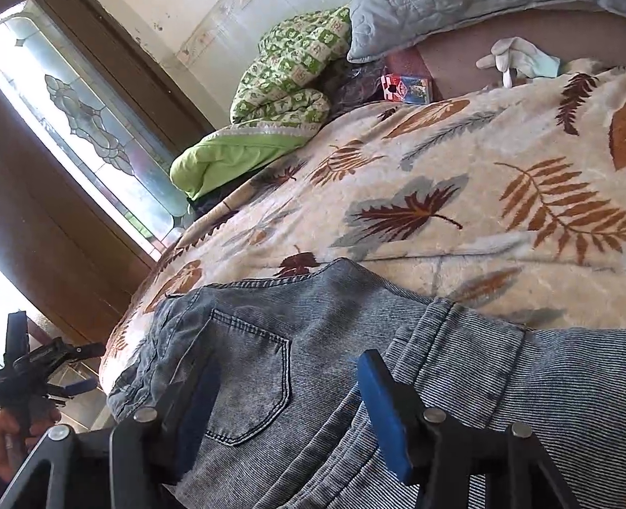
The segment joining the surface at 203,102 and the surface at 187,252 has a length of 903 millimetres.
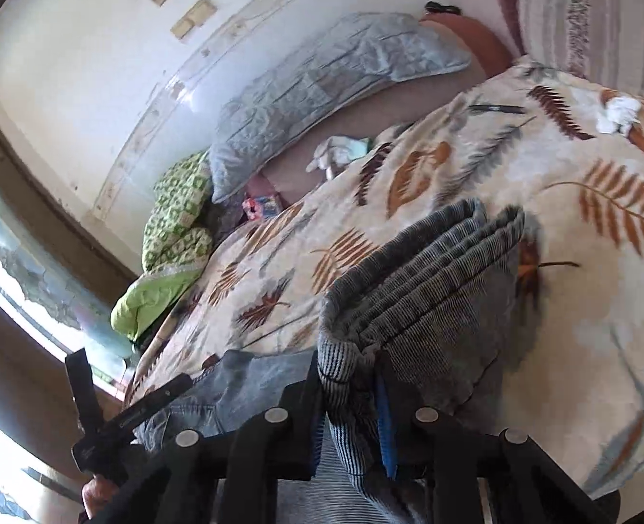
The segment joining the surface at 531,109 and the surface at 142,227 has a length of 1495 millimetres.
